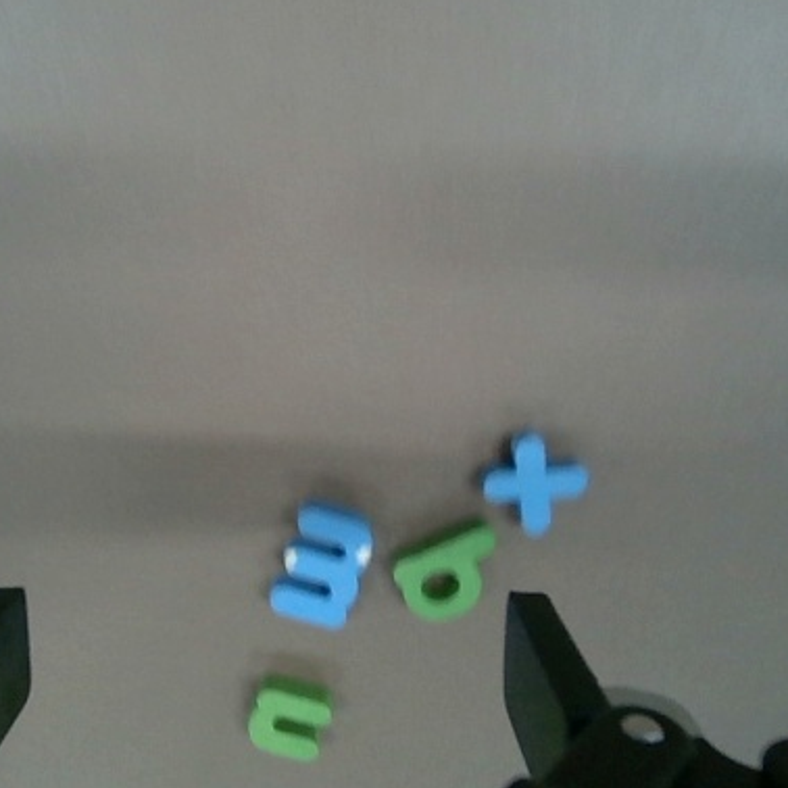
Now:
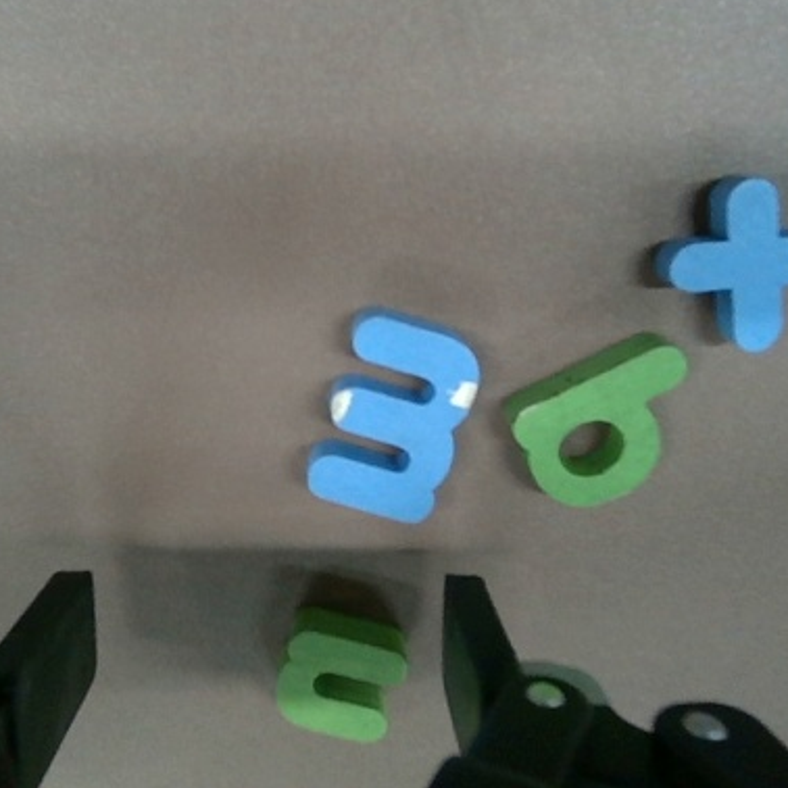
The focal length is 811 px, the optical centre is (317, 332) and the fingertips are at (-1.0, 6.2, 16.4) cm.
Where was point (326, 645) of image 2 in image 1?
[280, 698]
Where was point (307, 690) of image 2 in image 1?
[268, 726]
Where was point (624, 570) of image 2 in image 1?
[464, 659]
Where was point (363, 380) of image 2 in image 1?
[304, 543]
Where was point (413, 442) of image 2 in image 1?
[334, 582]
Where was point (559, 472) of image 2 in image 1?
[421, 601]
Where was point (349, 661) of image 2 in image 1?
[294, 708]
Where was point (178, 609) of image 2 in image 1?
[187, 673]
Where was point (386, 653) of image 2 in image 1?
[318, 704]
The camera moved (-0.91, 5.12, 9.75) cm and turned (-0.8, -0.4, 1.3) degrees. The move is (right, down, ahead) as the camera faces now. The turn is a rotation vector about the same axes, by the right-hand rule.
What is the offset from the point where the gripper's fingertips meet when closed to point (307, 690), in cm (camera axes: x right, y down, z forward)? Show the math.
In image 1: (268, 726)
Lens distortion: small
Without the rotation = (268, 726) rotated by (0.8, 0.4, -1.3) degrees = (283, 713)
Disparity in x = 283 - 307 = -24 px
Pixels from centre = 283 - 317 = -34 px
Depth = (focal length * move right - pixels from centre * move ahead) / disparity = (811 * (-0.91) - (-34) * 9.75) / (-24) = (-738.01 - (-331.5)) / (-24) = -406.51 / (-24) = 16.9 cm
Right of the camera = (x - centre x) * depth / focal length = (307 - 317) * 16.9 / 811 = -0.2 cm
Down from the camera = (y - centre y) * depth / focal length = (690 - 332) * 16.9 / 811 = 7.5 cm
Offset = (right, down, depth) - fingertips = (-0.2, 7.5, 16.9) - (-1.0, 6.2, 16.4) = (0.8, 1.3, 0.5) cm
Would the fingertips close on that exact spot? maybe
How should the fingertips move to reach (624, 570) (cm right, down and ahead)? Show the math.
In image 1: (464, 659)
Lens distortion: small
Without the rotation = (464, 659) rotated by (0.8, 0.4, -1.3) degrees = (476, 643)
Disparity in x = 476 - 624 = -148 px
Pixels from centre = 476 - 317 = 159 px
Depth = (focal length * move right - pixels from centre * move ahead) / disparity = (811 * (-0.91) - 159 * 9.75) / (-148) = (-738.01 - 1550.25) / (-148) = -2288.26 / (-148) = 15.5 cm
Right of the camera = (x - centre x) * depth / focal length = (624 - 317) * 15.5 / 811 = 5.9 cm
Down from the camera = (y - centre y) * depth / focal length = (570 - 332) * 15.5 / 811 = 4.5 cm
Offset = (right, down, depth) - fingertips = (5.9, 4.5, 15.5) - (-1.0, 6.2, 16.4) = (6.9, -1.7, -0.9) cm
Would the fingertips close on that exact spot? no
